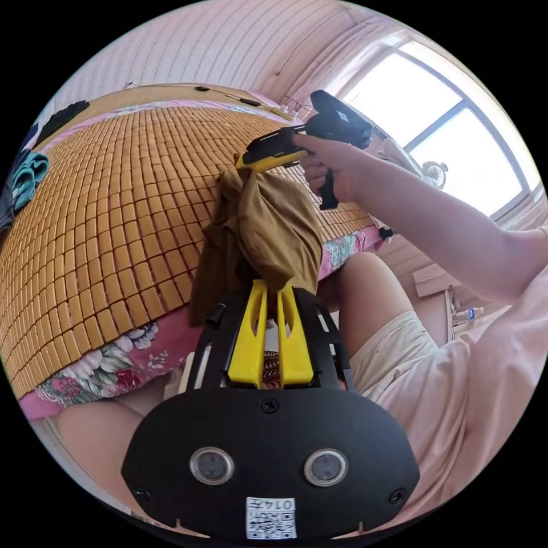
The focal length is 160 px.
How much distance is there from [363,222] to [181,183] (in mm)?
566

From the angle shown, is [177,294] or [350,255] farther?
[350,255]

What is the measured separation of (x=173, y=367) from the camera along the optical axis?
167 millimetres

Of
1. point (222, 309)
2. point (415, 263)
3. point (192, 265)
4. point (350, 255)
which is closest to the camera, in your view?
point (222, 309)

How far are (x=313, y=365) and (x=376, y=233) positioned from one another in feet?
2.264

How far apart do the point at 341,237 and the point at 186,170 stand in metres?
0.403

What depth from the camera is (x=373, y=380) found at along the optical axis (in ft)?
0.706

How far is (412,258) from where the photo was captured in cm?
115.1

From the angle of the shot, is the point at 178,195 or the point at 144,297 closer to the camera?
the point at 144,297

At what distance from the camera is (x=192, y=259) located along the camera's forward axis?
0.669 feet

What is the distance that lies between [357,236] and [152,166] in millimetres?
565

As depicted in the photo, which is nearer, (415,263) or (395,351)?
(395,351)

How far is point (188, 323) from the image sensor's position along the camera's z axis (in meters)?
0.180

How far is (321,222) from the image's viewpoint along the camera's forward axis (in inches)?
14.79

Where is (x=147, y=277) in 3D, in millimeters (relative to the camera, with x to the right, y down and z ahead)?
(-165, -2, 165)

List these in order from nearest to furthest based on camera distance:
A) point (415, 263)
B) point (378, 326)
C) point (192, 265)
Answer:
point (192, 265) → point (378, 326) → point (415, 263)

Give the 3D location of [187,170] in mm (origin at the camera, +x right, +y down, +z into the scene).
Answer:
(-179, -214, 246)

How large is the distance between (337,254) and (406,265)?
1.344 m

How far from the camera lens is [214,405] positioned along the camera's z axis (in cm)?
4.3

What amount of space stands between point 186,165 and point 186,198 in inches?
4.19

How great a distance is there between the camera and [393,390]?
0.175 meters

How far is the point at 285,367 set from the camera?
0.209ft

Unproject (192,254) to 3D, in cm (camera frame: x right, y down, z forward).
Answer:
(-11.9, -3.4, 20.5)
